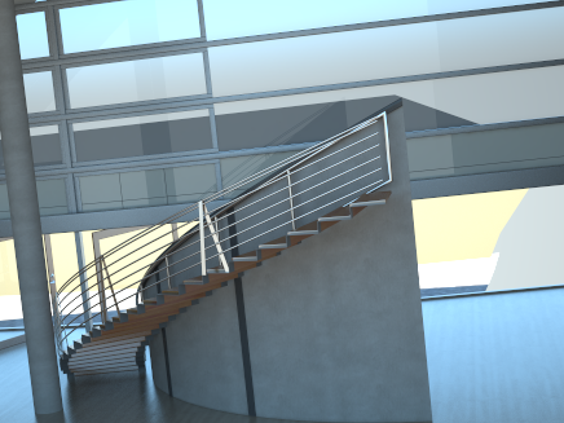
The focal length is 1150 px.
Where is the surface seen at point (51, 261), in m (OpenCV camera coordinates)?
(-4.19, 0.92, 20.57)

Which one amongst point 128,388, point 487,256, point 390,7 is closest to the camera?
point 128,388

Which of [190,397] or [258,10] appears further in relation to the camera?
[258,10]

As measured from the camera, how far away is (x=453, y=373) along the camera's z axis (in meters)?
15.2

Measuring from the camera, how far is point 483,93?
18.3 m

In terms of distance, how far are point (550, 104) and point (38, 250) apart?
843 centimetres

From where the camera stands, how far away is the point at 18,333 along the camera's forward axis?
65.2ft

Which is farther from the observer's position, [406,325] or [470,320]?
[470,320]

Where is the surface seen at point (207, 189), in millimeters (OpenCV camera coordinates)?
(-1199, -354, 18427)

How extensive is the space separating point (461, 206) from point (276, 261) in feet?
71.8

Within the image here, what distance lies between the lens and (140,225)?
18311mm

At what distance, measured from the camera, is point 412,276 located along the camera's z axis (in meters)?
12.9

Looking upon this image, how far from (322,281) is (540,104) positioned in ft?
21.8

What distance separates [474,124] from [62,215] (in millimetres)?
6716

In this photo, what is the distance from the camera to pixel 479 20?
18.1 meters

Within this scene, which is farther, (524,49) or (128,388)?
(524,49)

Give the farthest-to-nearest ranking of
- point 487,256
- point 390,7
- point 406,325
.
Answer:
point 487,256 > point 390,7 > point 406,325

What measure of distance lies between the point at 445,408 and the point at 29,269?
5517mm

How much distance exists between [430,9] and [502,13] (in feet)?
3.64

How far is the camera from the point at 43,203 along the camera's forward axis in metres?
18.8

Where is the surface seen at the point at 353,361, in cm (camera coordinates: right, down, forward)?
(81, 171, 1321)

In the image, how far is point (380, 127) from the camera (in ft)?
42.0

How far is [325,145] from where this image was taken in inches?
459
